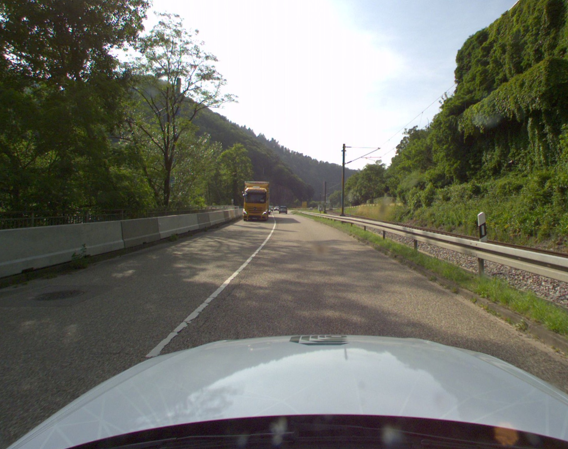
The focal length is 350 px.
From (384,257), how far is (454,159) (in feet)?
92.2

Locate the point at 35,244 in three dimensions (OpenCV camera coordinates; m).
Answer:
(-5.46, 0.41, 8.32)

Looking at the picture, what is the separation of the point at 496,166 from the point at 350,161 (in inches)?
522

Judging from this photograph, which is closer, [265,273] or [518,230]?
[265,273]

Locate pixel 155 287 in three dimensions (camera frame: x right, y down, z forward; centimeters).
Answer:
(-244, 119, 711)

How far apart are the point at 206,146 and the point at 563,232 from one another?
784 inches

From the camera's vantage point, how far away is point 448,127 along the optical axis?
29.7 metres

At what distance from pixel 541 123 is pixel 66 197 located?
24103 mm

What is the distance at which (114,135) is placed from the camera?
1777 cm

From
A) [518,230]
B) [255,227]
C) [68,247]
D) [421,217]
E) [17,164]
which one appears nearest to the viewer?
[68,247]

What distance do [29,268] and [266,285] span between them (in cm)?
524

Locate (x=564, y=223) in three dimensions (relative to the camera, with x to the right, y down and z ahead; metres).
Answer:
(10.19, -0.02, 11.80)

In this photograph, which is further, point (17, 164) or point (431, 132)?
point (431, 132)

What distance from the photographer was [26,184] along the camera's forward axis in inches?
374

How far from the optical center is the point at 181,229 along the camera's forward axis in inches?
701

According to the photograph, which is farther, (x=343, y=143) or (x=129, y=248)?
(x=343, y=143)

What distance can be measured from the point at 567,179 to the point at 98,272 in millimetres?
16325

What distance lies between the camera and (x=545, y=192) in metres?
14.1

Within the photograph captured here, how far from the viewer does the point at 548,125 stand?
1849 cm

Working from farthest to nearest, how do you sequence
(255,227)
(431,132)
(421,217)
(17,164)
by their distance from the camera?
(431,132) → (421,217) → (255,227) → (17,164)

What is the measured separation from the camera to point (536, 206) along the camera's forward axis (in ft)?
46.6

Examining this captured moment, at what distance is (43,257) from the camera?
846 centimetres

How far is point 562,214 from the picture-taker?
1267cm
